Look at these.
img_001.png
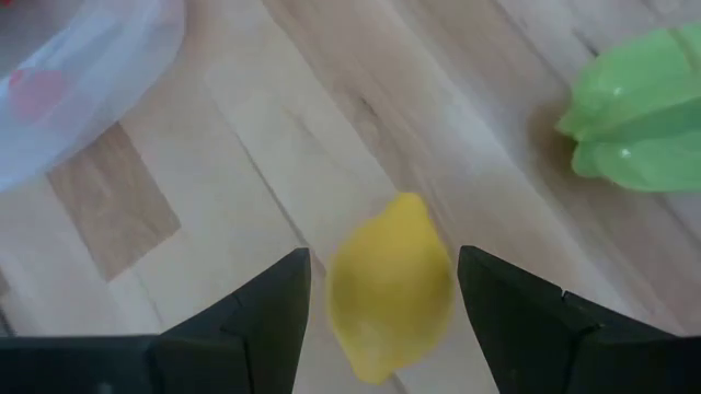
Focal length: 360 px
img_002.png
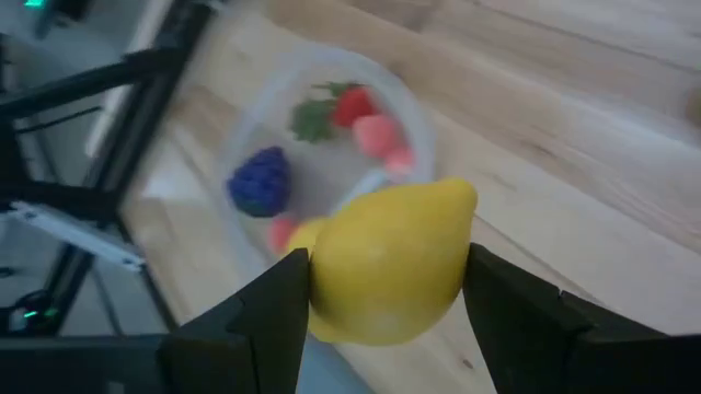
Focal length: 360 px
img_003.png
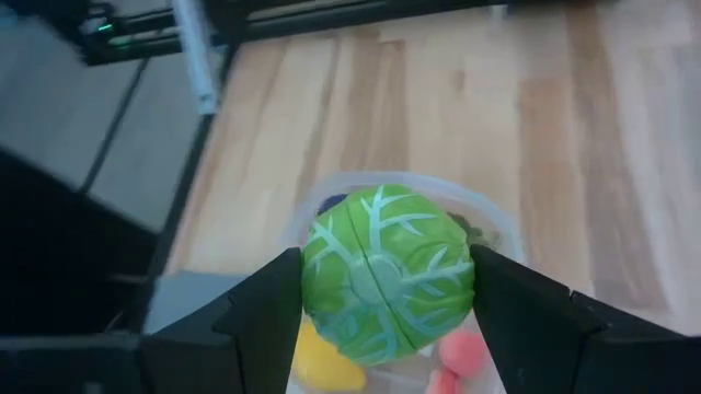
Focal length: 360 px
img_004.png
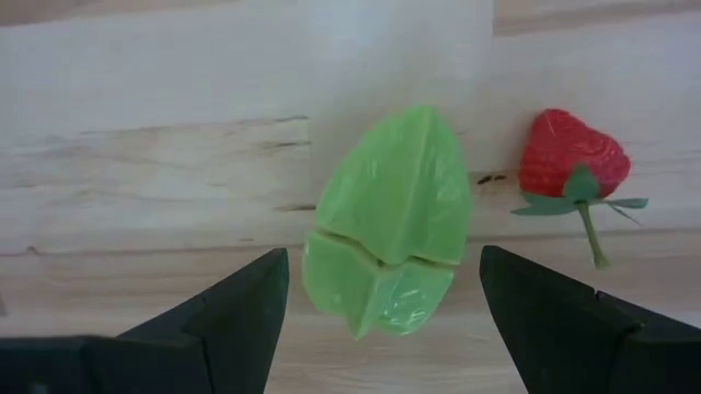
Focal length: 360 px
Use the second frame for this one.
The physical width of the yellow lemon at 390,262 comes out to 4.1 cm.
